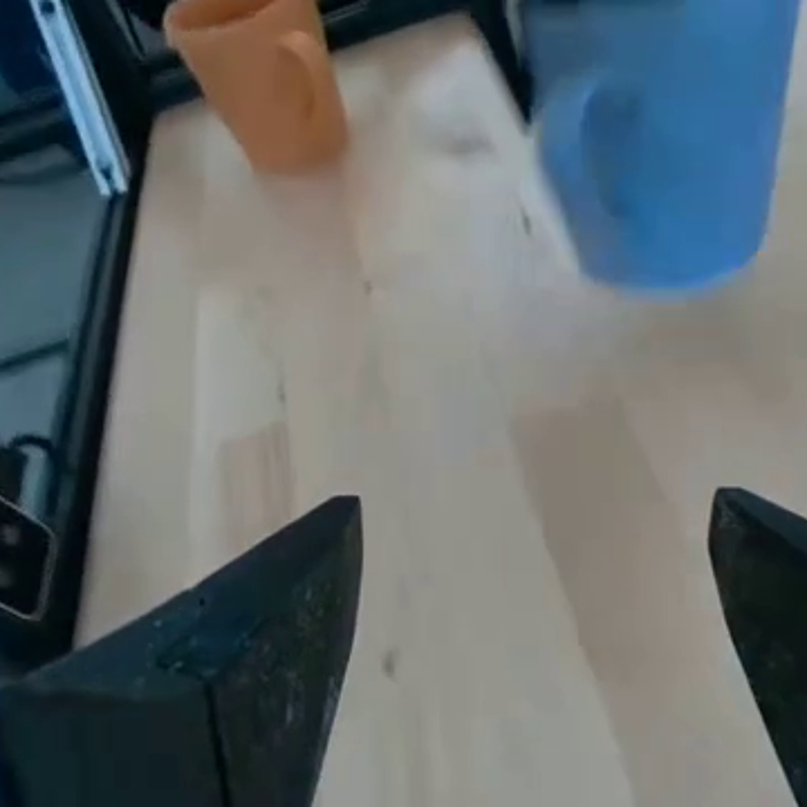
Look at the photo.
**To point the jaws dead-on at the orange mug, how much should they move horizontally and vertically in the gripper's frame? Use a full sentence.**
To center the orange mug on the tool axis, the gripper moves 129 millimetres to the left and 100 millimetres up.

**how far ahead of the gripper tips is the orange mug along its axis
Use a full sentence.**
To be level with the orange mug, the gripper must still advance 341 millimetres.

